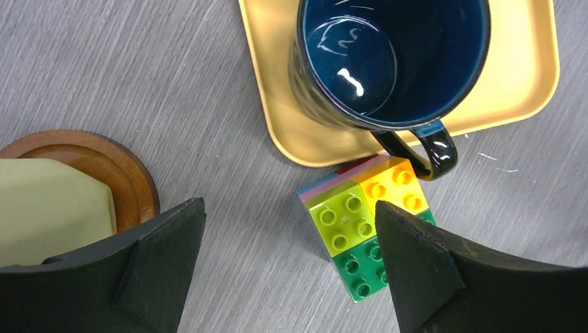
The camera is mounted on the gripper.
Gripper tips nearest to the yellow tray at (x=513, y=90) or the dark blue cup at (x=386, y=60)?
dark blue cup
For the coloured brick block at (x=342, y=215), what's the left/right correction for the gripper in mm? A rough figure will do. Use signs: + is left.
-29
